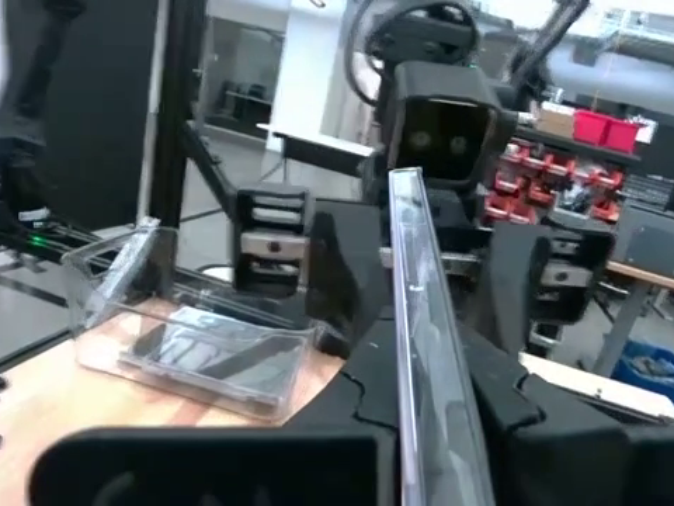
In this image, the depth of the spot at pixel (466, 416) is roughly 64 millimetres.
Relative to the camera, the spot at pixel (464, 80) sits at a depth of 217 millimetres.
Looking at the spot at pixel (257, 387) and the spot at pixel (577, 90), the camera sits closer to the spot at pixel (257, 387).
The camera sees the spot at pixel (108, 28) at a depth of 2631 millimetres.
